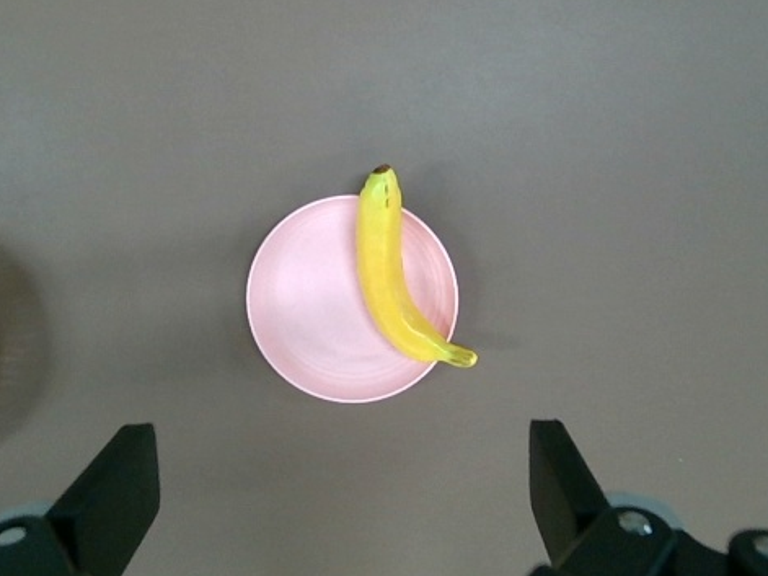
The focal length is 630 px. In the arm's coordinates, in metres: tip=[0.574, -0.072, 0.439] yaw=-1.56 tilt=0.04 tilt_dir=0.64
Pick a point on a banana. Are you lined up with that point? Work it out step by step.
Banana: at (392, 274)
Going straight down, the gripper lands at: (380, 235)
Offset right in the picture: about 0.009 m
Offset up in the picture: about -0.037 m
Picture right, in the arm's axes = (cos(yaw), sin(yaw)) = (cos(-1.56), sin(-1.56)) = (0.011, -1.000)
Picture up, in the arm's axes = (-sin(yaw), cos(yaw)) = (1.000, 0.011)
Move = offset right * picture right + offset up * picture up = 0.009 * (0.011, -1.000) + (-0.037) * (1.000, 0.011) = (-0.037, -0.009) m
Goal = tip + move = (0.574, -0.072) + (-0.037, -0.009) = (0.537, -0.081) m
Length of the move = sqrt((-0.037)^2 + (-0.009)^2) = 0.038 m
Lined up (within 0.02 m)? 0.038 >= 0.02, so no
